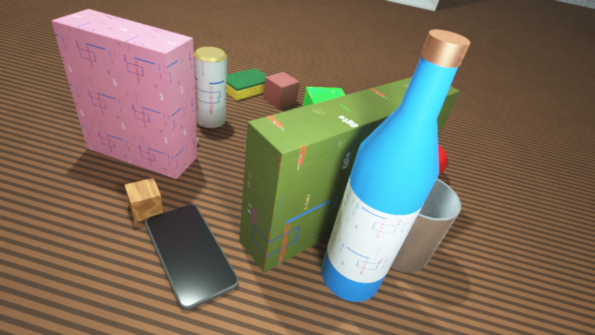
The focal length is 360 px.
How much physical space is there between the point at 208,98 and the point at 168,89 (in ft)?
0.536

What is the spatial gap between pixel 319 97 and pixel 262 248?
0.357 meters

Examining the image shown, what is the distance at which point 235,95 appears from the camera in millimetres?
730

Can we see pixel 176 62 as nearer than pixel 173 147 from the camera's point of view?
Yes

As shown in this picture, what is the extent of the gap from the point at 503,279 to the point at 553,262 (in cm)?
10.3

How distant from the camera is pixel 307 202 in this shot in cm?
39.8

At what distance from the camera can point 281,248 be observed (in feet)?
1.388

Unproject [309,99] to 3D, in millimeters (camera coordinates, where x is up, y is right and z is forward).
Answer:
(130, 23, 681)

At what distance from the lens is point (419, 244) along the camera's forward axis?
1.410 ft

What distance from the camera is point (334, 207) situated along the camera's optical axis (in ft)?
1.467

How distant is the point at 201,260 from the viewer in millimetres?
424

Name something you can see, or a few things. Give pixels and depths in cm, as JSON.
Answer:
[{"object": "box", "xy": [309, 168], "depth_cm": 35.9}, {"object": "sponge", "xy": [245, 84], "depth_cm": 73.7}, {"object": "phone", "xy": [190, 256], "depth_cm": 42.6}, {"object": "cube", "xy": [143, 199], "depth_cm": 44.7}]

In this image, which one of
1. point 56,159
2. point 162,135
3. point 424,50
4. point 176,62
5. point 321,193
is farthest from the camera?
point 56,159

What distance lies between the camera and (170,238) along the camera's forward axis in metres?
0.441

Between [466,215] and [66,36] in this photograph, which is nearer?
[66,36]

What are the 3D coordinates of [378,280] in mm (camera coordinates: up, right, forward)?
(-127, 92, 403)

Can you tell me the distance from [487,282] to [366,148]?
29.4 centimetres

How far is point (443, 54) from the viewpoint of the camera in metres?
0.256
